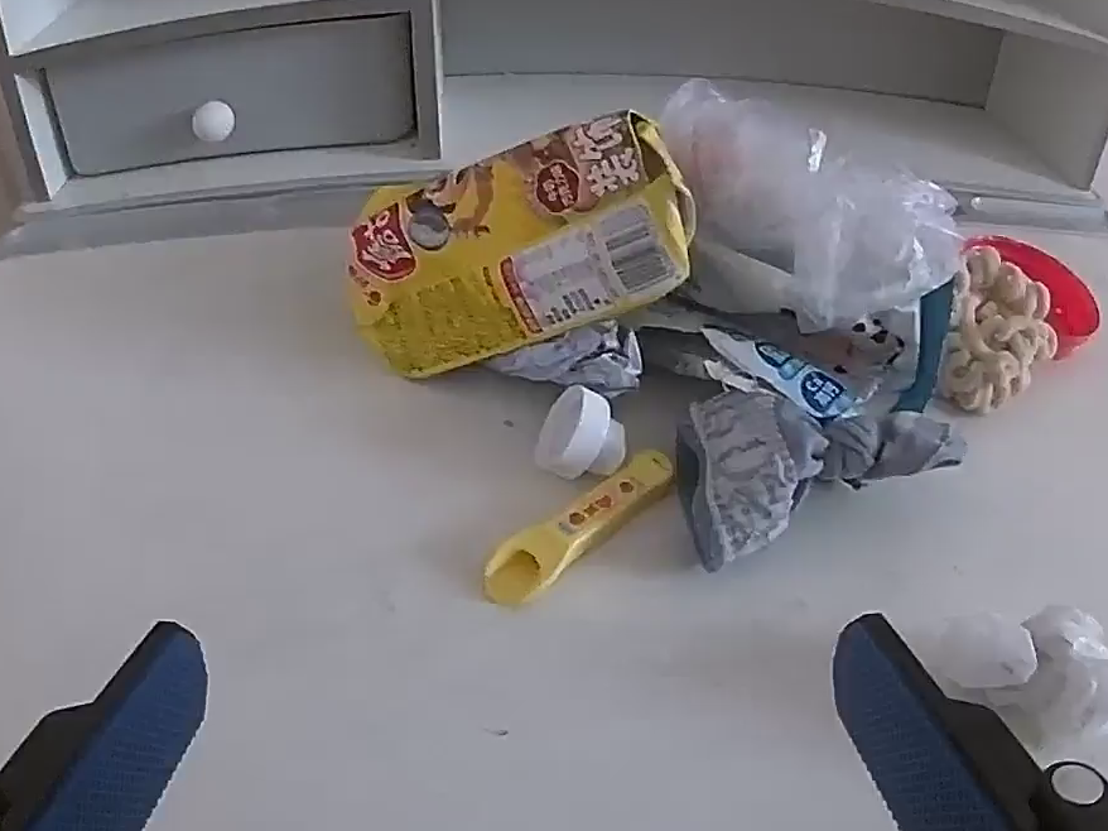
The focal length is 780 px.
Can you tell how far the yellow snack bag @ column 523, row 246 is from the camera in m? 0.254 m
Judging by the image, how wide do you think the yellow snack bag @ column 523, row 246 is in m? 0.066 m
